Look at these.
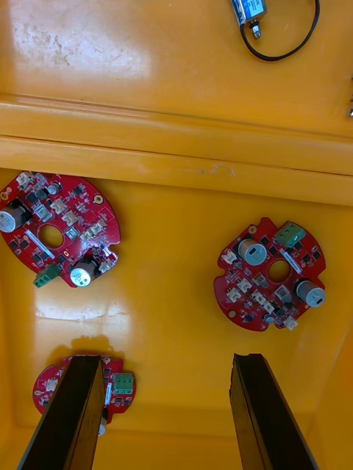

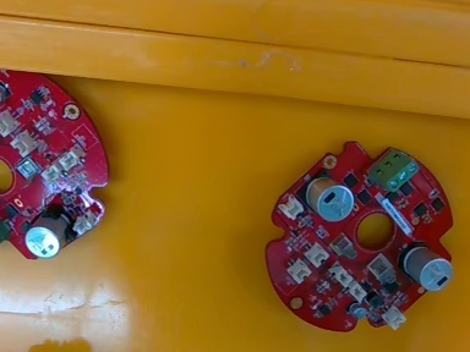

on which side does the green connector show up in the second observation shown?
Right

